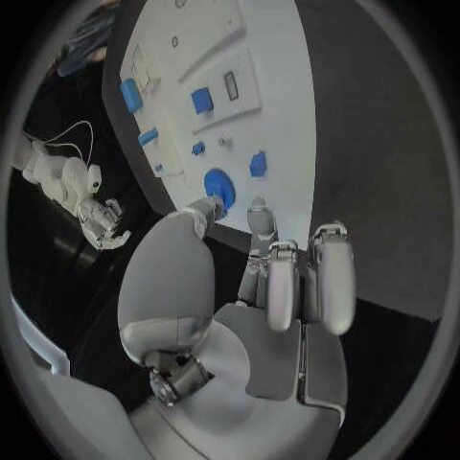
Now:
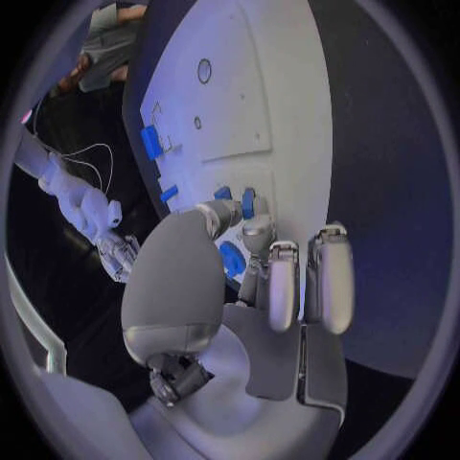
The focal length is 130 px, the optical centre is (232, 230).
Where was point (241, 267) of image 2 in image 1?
[228, 193]
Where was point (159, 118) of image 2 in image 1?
[138, 63]
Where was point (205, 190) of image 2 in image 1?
[183, 111]
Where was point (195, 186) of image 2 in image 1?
[174, 114]
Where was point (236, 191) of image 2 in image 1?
[213, 87]
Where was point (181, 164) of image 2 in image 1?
[159, 99]
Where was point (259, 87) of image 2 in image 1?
out of view
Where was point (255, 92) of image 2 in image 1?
out of view
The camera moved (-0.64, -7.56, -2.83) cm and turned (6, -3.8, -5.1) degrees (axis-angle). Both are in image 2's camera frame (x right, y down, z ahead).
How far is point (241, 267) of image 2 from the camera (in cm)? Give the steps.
Same point in image 1: (228, 193)
Lens distortion: too large to triangulate
Depth ≈ 22.3 cm
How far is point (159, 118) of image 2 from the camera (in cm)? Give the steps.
Same point in image 1: (138, 63)
Lens distortion: too large to triangulate
Depth ≈ 18.0 cm
